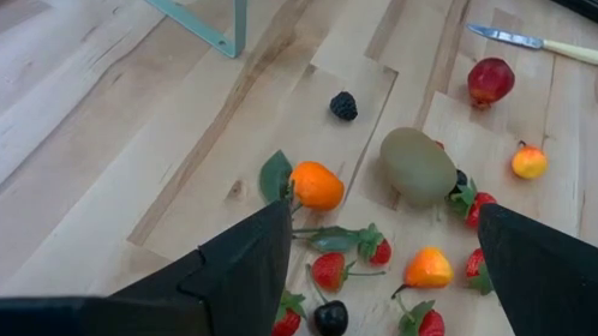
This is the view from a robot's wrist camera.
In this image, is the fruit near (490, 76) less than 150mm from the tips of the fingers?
No.
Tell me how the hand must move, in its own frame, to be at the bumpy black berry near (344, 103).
Left: 18mm, down: 26mm, forward: 253mm.
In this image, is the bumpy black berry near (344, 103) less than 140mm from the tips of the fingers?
No.
